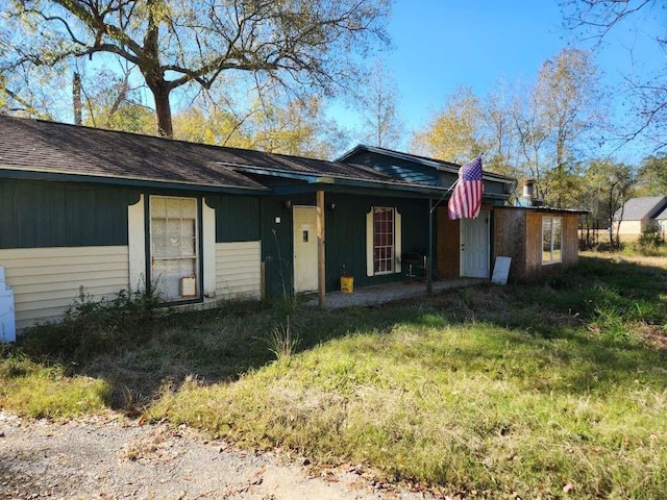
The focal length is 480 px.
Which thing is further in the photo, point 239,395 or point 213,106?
point 213,106

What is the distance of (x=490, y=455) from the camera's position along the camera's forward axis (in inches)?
127

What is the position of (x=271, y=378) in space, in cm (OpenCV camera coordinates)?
(-63, 130, 482)

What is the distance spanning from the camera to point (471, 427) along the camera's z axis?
11.7 ft

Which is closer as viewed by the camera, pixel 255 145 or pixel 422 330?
pixel 422 330

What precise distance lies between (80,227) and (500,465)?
6.46 metres

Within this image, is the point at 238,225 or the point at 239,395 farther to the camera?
the point at 238,225

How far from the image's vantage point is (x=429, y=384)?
451cm

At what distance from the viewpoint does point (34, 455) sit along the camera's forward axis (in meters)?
3.45

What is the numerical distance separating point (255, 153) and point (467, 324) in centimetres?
763

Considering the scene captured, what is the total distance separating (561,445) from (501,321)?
14.1 ft

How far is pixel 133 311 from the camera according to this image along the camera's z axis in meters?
7.10

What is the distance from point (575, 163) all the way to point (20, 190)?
97.6ft

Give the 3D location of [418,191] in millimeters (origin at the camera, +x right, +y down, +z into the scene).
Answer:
(1903, -1319, 10695)

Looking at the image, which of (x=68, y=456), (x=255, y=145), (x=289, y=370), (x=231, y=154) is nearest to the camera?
(x=68, y=456)

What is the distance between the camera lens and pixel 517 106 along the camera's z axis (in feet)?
98.8

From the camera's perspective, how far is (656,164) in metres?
15.3

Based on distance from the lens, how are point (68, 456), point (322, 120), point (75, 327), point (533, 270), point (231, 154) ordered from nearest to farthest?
point (68, 456) < point (75, 327) < point (231, 154) < point (533, 270) < point (322, 120)

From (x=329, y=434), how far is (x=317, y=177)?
5.36 meters

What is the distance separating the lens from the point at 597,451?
3242 millimetres

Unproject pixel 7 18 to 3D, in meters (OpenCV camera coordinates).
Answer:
(-9.63, -6.86, 14.12)

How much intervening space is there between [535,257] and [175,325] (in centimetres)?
1035

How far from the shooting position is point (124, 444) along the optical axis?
11.9ft
